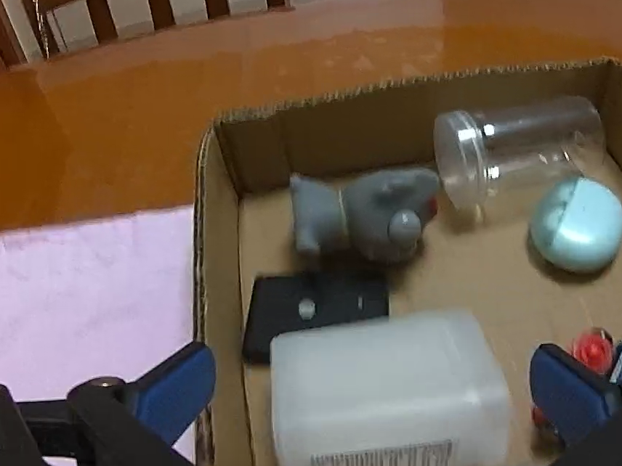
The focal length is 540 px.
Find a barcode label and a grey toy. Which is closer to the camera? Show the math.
Barcode label: at (409, 463), depth ≈ 18.0 cm
Grey toy: at (381, 214), depth ≈ 24.8 cm
Comparison: 18.0 < 24.8
Answer: barcode label
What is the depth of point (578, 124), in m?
0.278
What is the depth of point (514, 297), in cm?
26.6
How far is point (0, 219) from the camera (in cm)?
33.3
